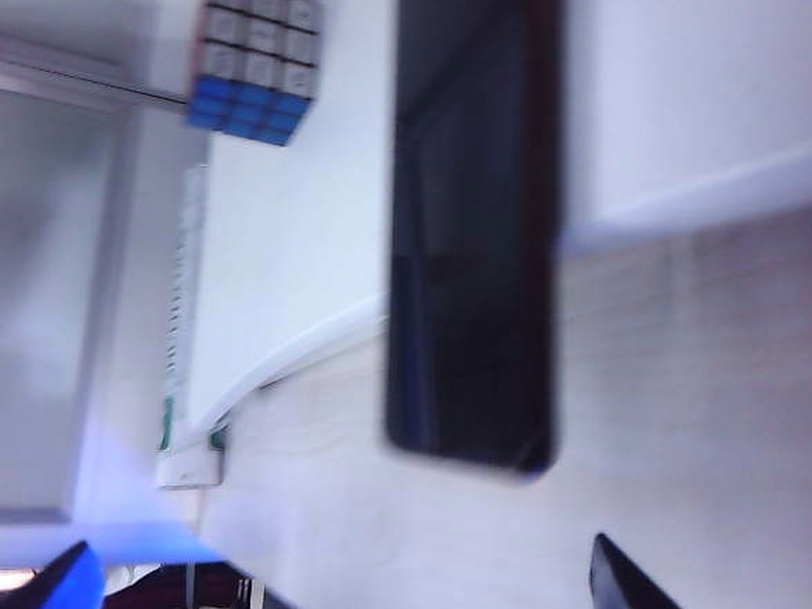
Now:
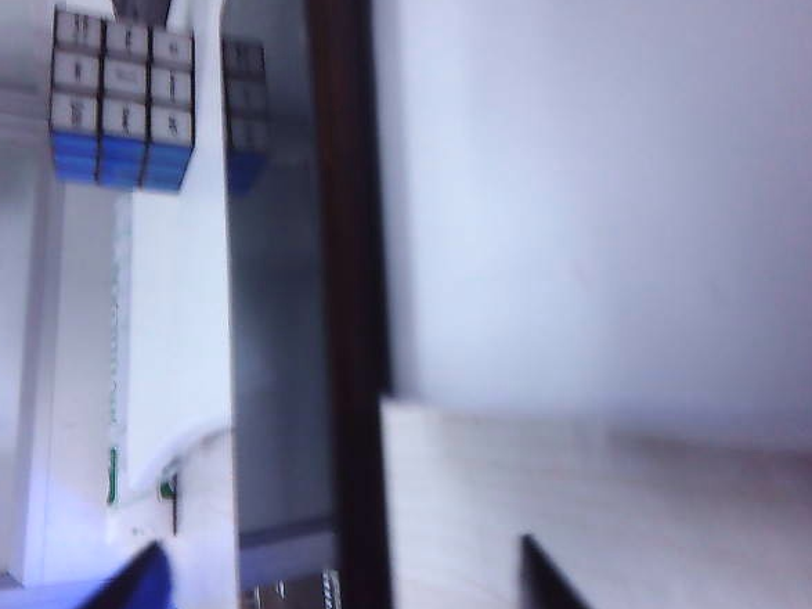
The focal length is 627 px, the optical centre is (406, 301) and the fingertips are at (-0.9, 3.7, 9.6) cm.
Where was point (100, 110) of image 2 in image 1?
[242, 60]
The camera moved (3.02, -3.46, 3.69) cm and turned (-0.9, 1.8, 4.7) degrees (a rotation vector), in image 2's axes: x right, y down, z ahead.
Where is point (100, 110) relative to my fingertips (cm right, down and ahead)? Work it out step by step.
In image 1: (242, 60)
Lens distortion: small
Without the rotation = (242, 60) rotated by (0.9, -1.8, -4.7) degrees = (200, 62)
Disparity in x = 200 − 100 = 100 px
Pixels from centre = 200 − 406 = -206 px
Depth = (focal length × move right − pixels from centre × move ahead) / disparity = (627 × 3.02 − (-206) × 3.69) / 100 = (1893.54 − (-760.14)) / 100 = 2653.68 / 100 = 26.5 cm
Right of the camera ≈ -12.8 cm
Down from the camera ≈ -8.0 cm
Offset = (right, down, depth) − fingertips = (-12.8, -8.0, 26.5) − (-0.9, 3.7, 9.6) = (-11.9, -11.7, 16.9) cm
Is that point where the fingertips would close? no
